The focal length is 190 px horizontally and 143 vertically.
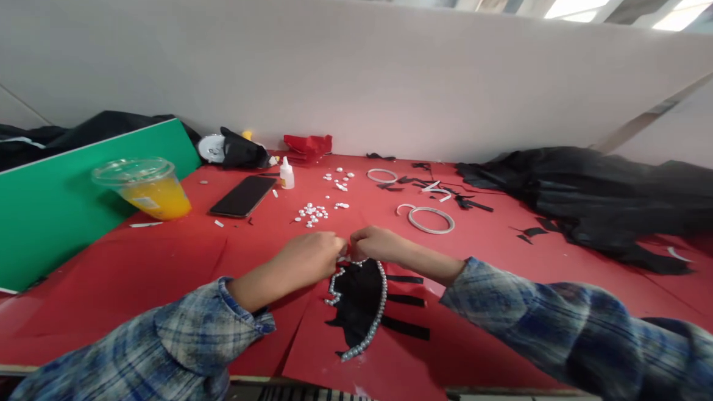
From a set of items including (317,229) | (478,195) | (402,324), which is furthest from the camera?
(478,195)

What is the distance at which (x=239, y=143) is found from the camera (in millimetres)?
459

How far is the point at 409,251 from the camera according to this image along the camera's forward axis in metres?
0.221

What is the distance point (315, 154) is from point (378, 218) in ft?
1.187

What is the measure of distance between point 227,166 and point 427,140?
0.633m

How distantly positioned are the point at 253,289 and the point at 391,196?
0.368 metres

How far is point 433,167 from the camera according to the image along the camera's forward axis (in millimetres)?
647

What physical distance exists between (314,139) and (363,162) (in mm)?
176

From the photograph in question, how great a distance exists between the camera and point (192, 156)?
16.56 inches

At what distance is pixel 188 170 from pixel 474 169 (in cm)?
79.2

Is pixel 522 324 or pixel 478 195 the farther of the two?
pixel 478 195

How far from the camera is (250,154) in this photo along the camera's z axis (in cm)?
46.7

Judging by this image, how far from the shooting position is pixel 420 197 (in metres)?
0.481

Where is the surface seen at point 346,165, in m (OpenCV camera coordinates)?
(-0.032, -0.138, 0.576)

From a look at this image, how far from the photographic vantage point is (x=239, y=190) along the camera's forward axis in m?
0.414

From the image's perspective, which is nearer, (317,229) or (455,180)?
(317,229)

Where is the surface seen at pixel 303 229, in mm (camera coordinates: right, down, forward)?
(-97, 69, 338)

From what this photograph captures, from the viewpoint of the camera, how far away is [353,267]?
289 millimetres

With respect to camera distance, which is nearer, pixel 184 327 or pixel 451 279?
pixel 184 327

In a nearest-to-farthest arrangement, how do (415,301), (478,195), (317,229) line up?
(415,301)
(317,229)
(478,195)

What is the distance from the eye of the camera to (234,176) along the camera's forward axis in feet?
1.440

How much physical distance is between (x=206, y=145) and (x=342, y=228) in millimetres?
438

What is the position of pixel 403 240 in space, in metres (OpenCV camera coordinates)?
(0.054, 0.063, 0.236)
